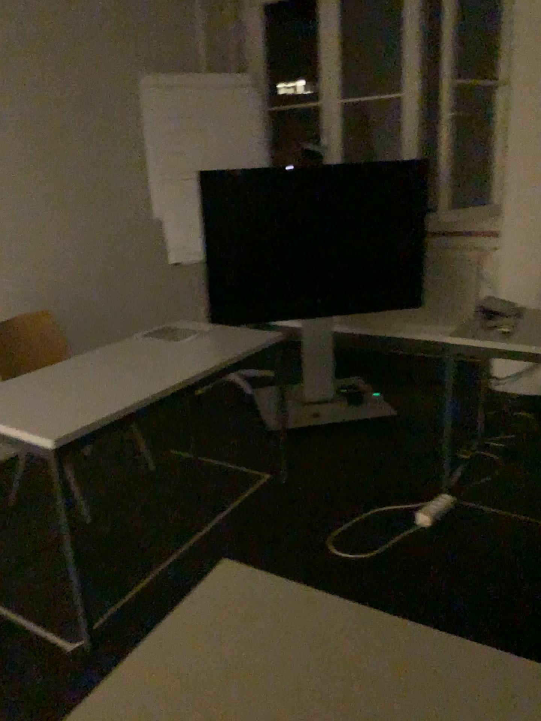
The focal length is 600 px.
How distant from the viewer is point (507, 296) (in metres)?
3.58

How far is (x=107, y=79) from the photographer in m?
3.52

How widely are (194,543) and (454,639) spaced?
1638mm

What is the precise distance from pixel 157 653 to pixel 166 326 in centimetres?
198

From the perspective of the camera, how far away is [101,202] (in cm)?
356

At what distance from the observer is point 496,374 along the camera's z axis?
373cm

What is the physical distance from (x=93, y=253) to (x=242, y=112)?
1261mm

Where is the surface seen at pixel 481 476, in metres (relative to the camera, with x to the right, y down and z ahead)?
(0.98, 0.57, 2.79)

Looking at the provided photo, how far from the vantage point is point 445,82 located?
371 centimetres

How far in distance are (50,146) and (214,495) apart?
6.69 ft

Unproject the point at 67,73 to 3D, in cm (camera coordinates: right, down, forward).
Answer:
(-110, -152, 328)

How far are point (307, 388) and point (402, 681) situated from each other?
3.03 m

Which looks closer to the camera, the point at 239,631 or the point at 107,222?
the point at 239,631

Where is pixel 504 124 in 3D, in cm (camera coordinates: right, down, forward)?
(145, -141, 372)

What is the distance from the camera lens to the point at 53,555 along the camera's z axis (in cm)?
235

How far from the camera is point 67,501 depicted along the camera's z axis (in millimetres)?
2740

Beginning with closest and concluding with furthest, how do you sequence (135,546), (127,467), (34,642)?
(34,642) < (135,546) < (127,467)

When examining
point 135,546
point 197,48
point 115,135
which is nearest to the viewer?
point 135,546

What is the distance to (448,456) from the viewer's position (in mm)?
2980

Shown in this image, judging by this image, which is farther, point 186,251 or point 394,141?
point 394,141

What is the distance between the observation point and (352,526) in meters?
2.44

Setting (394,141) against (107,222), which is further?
(394,141)

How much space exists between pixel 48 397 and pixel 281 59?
11.6 ft
